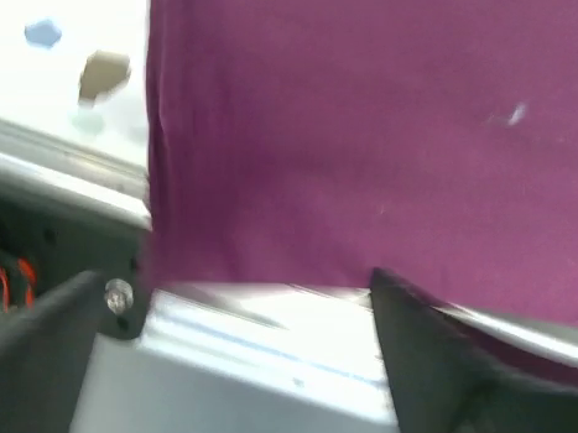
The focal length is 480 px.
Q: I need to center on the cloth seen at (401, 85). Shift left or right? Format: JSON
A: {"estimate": "right"}
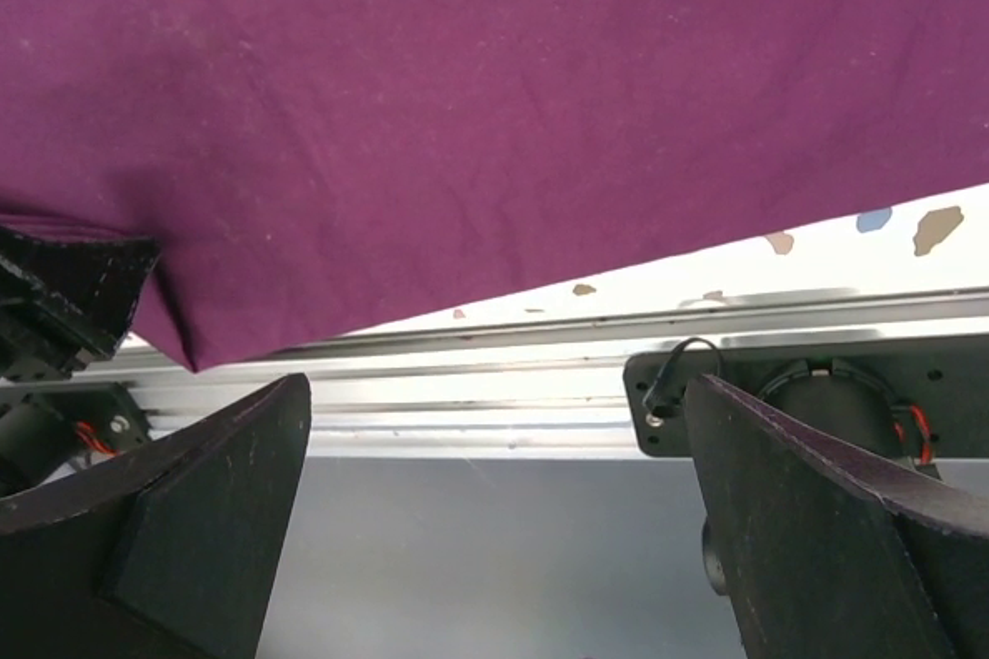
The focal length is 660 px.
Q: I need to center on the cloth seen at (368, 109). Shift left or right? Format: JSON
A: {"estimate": "left"}
